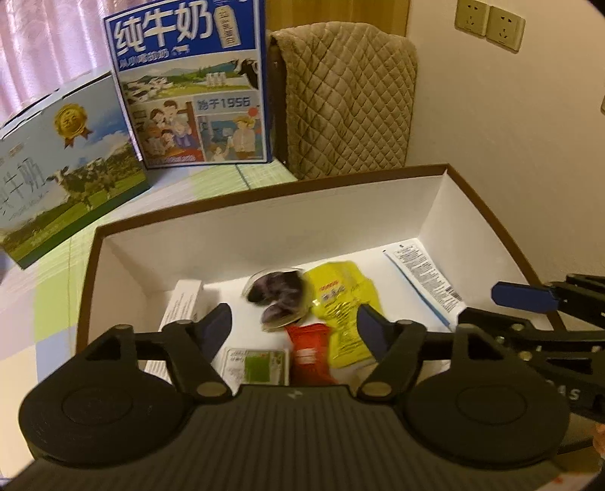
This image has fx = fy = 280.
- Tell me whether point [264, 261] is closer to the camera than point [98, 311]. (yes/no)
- No
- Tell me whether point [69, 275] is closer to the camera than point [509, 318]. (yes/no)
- No
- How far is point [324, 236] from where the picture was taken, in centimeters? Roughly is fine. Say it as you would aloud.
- Twenty-nine centimetres
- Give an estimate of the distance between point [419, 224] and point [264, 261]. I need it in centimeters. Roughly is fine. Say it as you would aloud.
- Nineteen centimetres
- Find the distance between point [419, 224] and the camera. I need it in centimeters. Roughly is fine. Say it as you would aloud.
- Thirty-two centimetres
